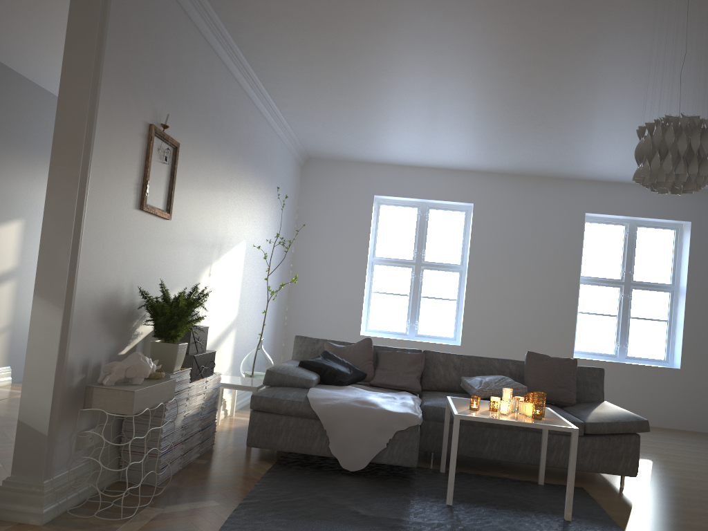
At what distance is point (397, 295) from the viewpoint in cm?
764

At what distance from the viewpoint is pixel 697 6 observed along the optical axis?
10.5ft

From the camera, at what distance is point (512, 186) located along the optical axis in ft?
24.1

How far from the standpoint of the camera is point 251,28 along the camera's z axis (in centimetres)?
402

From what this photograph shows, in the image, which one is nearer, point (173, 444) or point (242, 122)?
point (173, 444)

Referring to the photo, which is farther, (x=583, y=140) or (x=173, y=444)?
(x=583, y=140)

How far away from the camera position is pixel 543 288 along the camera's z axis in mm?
7241

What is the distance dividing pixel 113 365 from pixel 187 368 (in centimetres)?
74

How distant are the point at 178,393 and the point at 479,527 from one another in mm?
1750

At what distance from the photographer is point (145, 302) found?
331 cm

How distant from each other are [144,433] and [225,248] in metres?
1.92

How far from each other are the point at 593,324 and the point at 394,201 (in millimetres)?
2844

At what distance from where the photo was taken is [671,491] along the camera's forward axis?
4.21 metres

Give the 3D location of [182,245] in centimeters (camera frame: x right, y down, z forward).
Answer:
(-110, -19, 393)

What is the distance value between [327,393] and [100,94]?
89.6 inches

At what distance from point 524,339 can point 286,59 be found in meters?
4.39

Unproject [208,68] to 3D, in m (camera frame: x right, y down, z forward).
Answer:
(-0.97, -1.38, 4.10)

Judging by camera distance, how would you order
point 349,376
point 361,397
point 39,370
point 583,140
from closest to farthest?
point 39,370
point 361,397
point 349,376
point 583,140

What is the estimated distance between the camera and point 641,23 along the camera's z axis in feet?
11.3

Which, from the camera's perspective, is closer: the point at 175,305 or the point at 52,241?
the point at 52,241

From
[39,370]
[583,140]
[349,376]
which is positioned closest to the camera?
[39,370]

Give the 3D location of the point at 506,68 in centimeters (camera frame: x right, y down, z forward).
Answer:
(106, -143, 426)

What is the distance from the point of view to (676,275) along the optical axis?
7315 mm
